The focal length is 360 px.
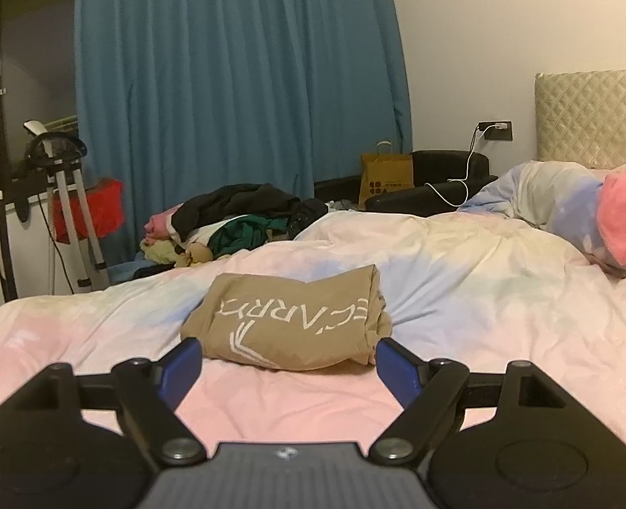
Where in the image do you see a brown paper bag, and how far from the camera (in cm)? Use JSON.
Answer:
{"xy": [386, 174], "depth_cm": 171.7}

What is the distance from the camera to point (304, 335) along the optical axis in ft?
1.32

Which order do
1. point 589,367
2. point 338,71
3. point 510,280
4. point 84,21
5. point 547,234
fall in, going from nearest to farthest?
point 589,367 < point 510,280 < point 547,234 < point 84,21 < point 338,71

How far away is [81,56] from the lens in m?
1.25

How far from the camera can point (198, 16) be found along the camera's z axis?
57.65 inches

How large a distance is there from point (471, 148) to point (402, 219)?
42.77 inches

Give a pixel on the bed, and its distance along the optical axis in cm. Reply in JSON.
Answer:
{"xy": [478, 267], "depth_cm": 56.2}

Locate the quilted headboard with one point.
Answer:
(603, 116)

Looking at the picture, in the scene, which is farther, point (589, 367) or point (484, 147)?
point (484, 147)

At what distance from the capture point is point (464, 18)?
1.35 m

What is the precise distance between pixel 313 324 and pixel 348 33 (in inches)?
73.97

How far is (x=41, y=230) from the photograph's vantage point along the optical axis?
56.81 inches

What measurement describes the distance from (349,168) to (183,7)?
4.096 feet

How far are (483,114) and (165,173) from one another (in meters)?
1.55

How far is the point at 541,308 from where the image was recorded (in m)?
0.43

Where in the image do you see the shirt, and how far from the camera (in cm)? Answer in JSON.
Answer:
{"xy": [290, 328], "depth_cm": 41.2}

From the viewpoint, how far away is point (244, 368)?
0.41 meters

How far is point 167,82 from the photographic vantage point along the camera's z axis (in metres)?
1.51

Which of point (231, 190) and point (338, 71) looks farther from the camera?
point (338, 71)

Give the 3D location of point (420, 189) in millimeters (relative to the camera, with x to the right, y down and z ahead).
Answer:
(413, -245, 1322)

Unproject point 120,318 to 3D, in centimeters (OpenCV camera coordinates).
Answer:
(-33.0, 11.0, 55.4)
